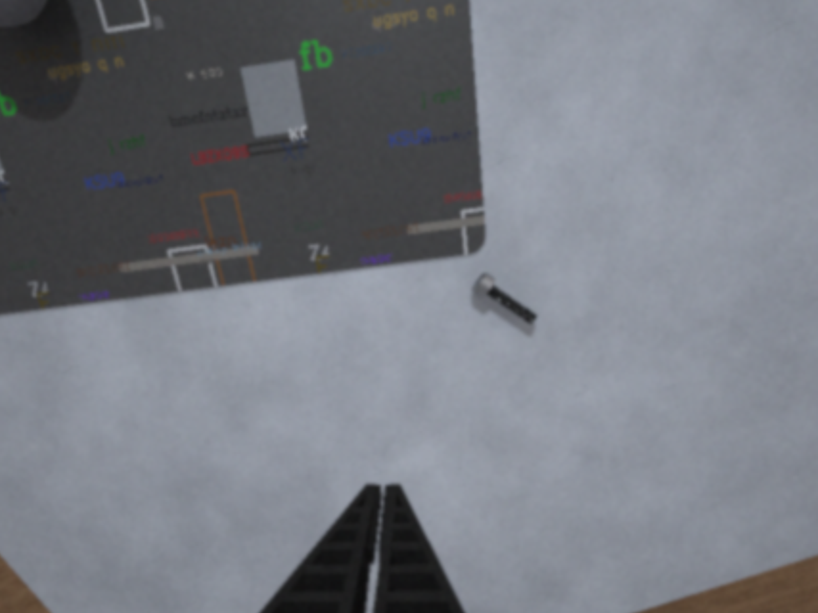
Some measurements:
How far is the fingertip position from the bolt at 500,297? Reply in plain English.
The gap between the jaw tips and the bolt at 500,297 is about 186 millimeters.
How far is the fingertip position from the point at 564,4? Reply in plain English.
The gap between the jaw tips and the point at 564,4 is about 276 millimeters.
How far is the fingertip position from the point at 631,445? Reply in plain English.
The gap between the jaw tips and the point at 631,445 is about 260 millimeters.
